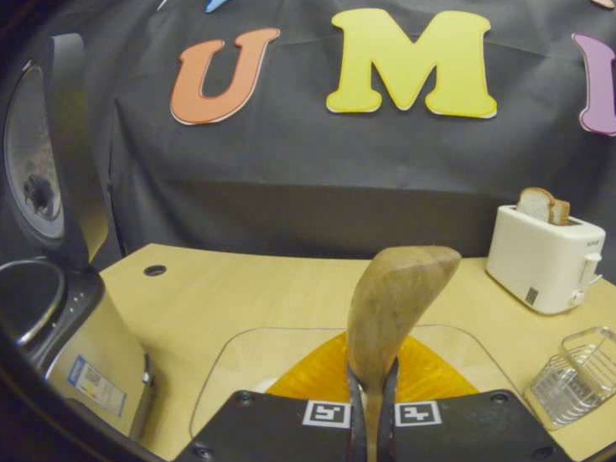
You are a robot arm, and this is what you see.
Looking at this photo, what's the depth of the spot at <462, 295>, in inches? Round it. 16 in
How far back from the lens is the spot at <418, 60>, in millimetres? 441 mm
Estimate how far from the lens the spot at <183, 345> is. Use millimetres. 304 mm
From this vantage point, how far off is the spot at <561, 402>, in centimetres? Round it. 11 cm
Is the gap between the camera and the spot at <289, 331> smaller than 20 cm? no
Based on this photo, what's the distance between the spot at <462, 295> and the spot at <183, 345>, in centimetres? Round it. 44 cm
